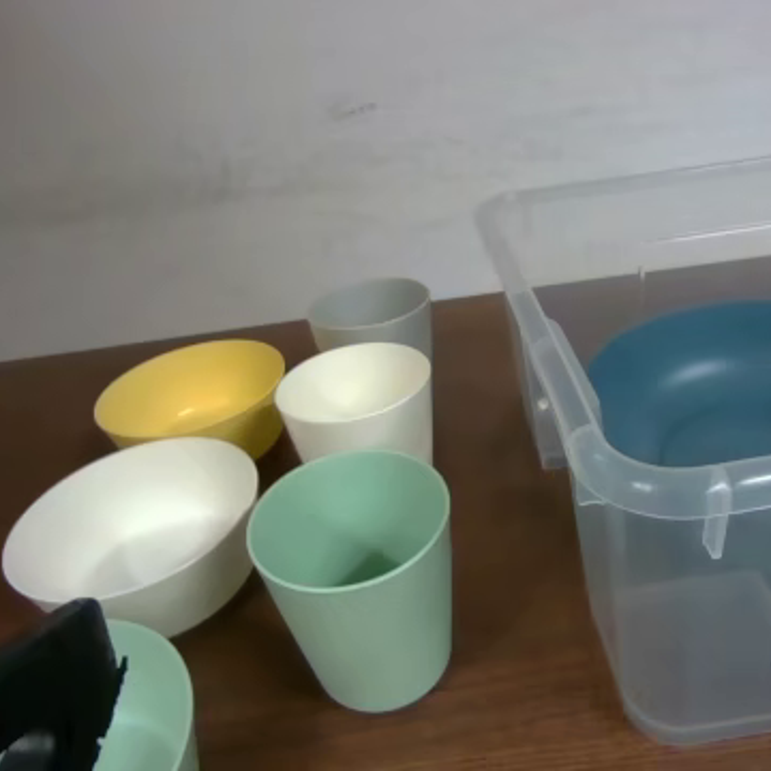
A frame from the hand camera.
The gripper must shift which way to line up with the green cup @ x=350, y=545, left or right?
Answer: left
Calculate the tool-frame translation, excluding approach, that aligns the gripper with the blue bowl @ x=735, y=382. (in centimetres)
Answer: right by 16.6 centimetres / down by 10.7 centimetres
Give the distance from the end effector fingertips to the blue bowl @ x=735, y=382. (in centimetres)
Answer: roughly 36.0 centimetres
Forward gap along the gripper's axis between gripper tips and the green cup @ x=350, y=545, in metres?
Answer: roughly 0.167 metres
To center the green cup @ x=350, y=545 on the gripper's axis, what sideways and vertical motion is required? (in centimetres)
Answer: left by 4.5 centimetres / down by 12.0 centimetres
